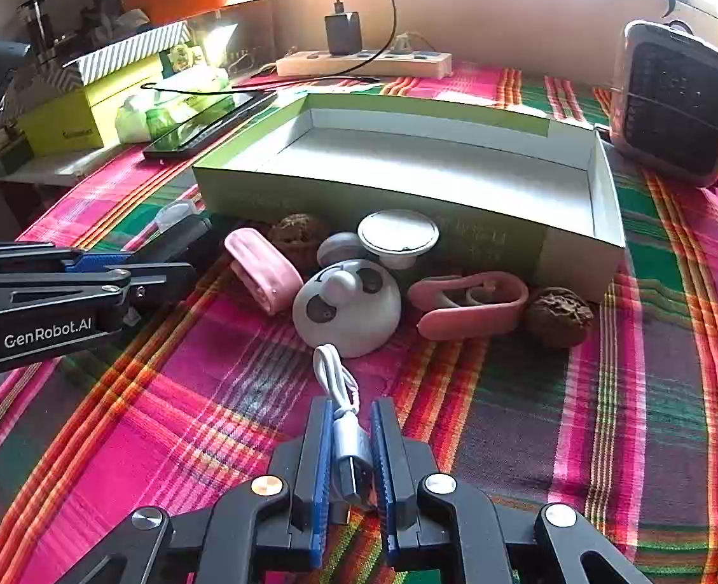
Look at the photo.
> Tell me the distance between the camera and point (x=65, y=160). Give it in inches. Leave out the unit.
17.0
> Tell me the distance between the camera and point (x=430, y=44). Give it in inches. Leave out the unit.
21.8
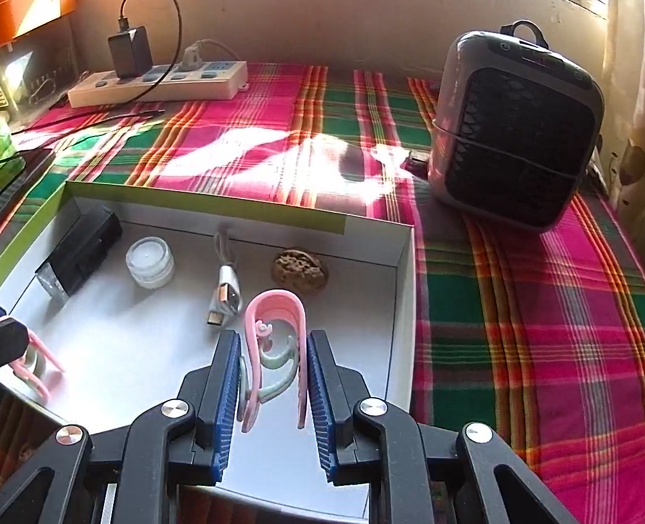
> Tell me the distance between the camera and point (x=51, y=54). Give it in inches. Leave out the unit.
14.7
> Tell me the distance between the camera and point (x=334, y=317). Give it in inches. Leave out the unit.
7.3
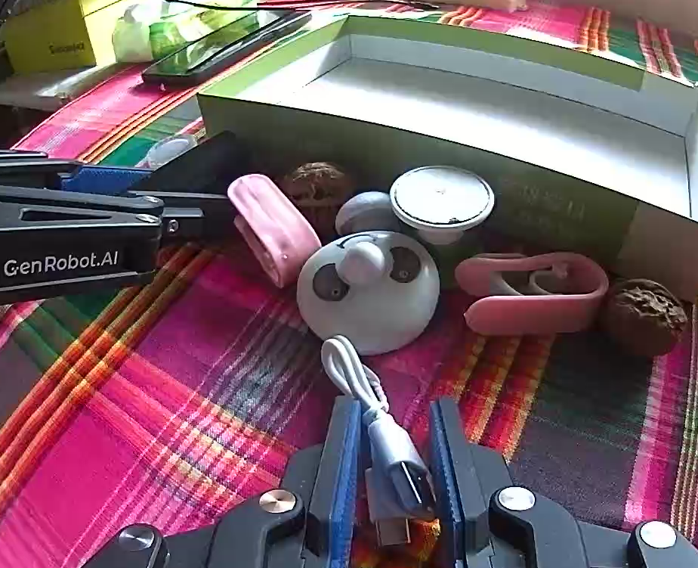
> Tell me the distance between the camera and point (x=156, y=402). Give it in inches. Leave out the unit.
5.5
> Tell me the distance between the camera and point (x=248, y=532). Give it in inches. Leave out the unit.
2.7
